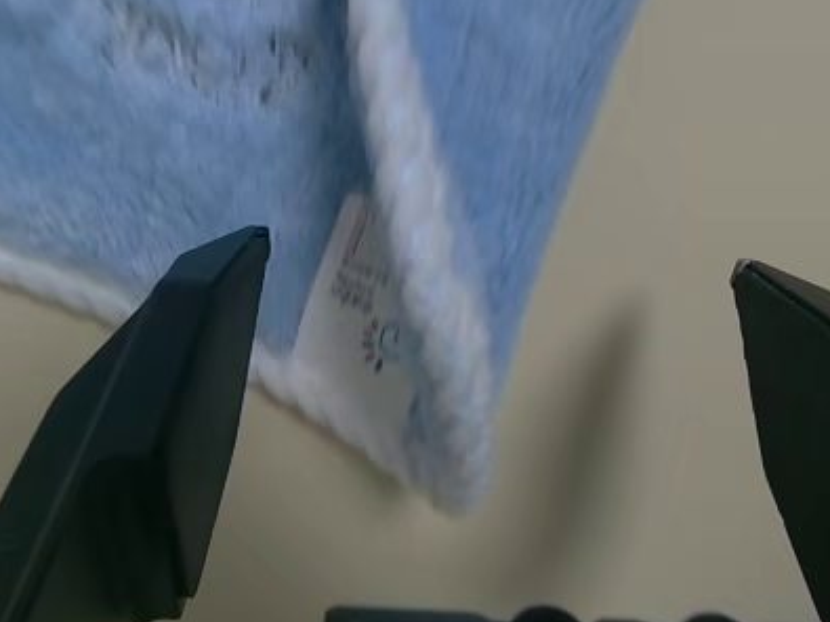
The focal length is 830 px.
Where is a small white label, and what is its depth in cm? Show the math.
Position in the image: (351, 335)
Endpoints: (354, 194), (354, 396)
Size in pixels = 396 - 194 = 202 px
Physical size ≈ 3.7 cm
Distance = focal length × physical size / size in pixels = 830 × 3.7 / 202 = 15.2 cm
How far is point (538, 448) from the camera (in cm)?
16.7
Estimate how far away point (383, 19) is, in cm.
12.4
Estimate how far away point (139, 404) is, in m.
0.083
